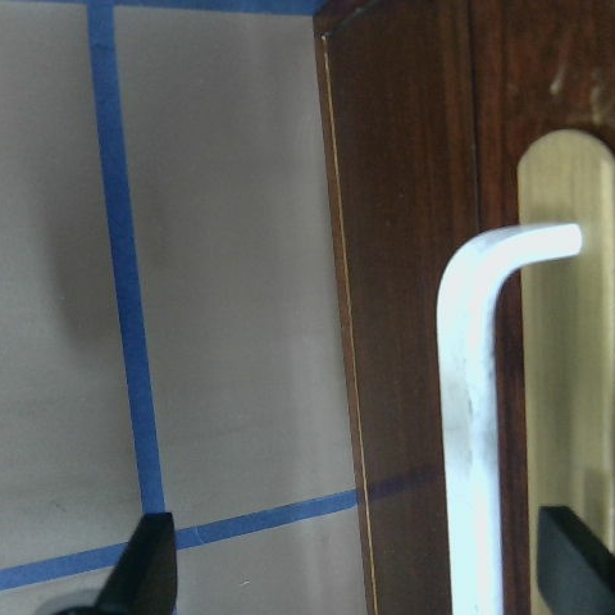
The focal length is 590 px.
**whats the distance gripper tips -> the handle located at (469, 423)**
1.9 in.

